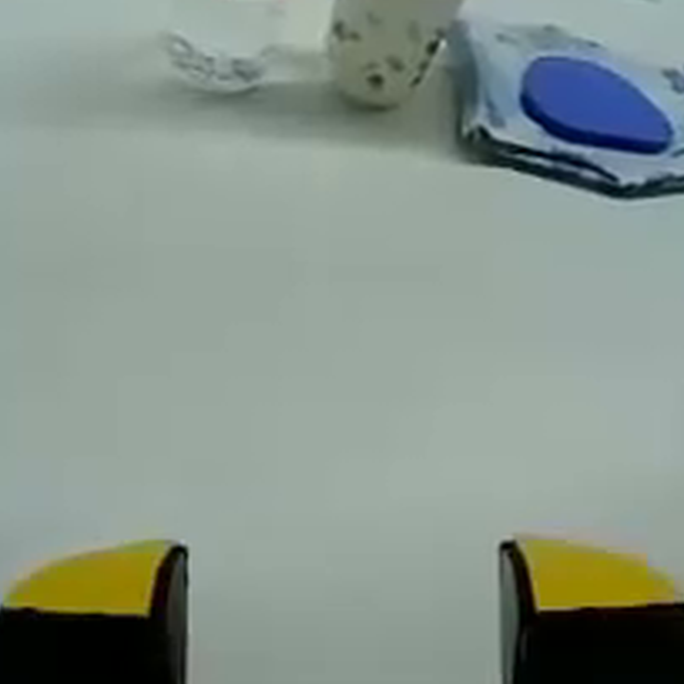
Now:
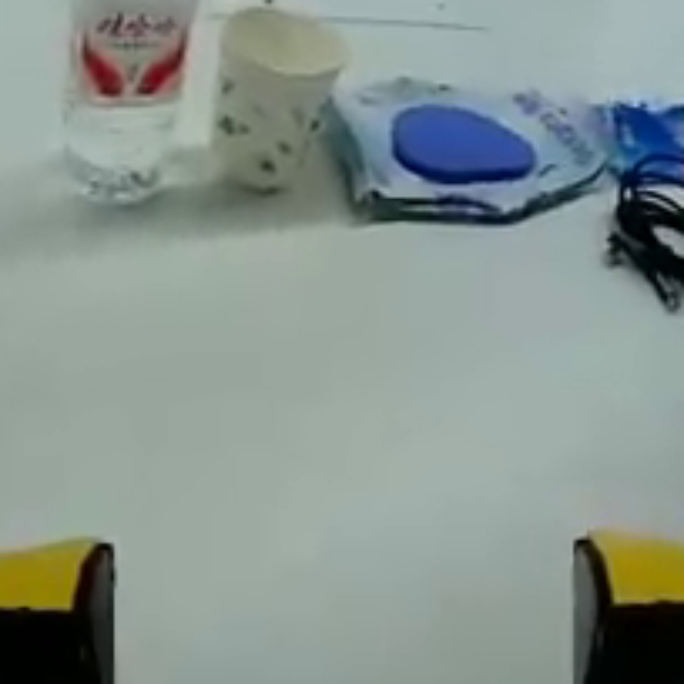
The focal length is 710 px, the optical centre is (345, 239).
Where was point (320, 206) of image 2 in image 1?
[426, 133]
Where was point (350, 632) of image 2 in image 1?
[303, 573]
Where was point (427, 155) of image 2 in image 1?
[553, 107]
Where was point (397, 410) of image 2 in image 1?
[438, 357]
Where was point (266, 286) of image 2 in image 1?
[341, 200]
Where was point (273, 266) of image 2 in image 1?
[355, 181]
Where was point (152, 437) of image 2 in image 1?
[171, 321]
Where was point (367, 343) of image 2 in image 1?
[430, 281]
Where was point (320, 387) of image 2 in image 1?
[363, 313]
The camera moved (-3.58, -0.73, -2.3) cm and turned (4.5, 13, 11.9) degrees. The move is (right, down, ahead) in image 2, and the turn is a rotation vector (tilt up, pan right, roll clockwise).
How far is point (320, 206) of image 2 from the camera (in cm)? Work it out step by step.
Same point in image 1: (426, 133)
Lens distortion: small
Without the rotation = (426, 133) rotated by (-4.5, -13, -11.9) degrees = (248, 191)
Shift in x = 248 - 320 = -72 px
Pixels from centre = 248 - 345 = -97 px
Depth = (focal length × move right - pixels from centre × move ahead) / shift = (710 × (-3.58) - (-97) × (-2.3)) / (-72) = (-2541.8 - 223.1) / (-72) = -2764.9 / (-72) = 38.4 cm
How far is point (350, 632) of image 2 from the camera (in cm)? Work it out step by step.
Same point in image 1: (303, 573)
Lens distortion: too large to triangulate
Depth by eye ≈ 21.3 cm
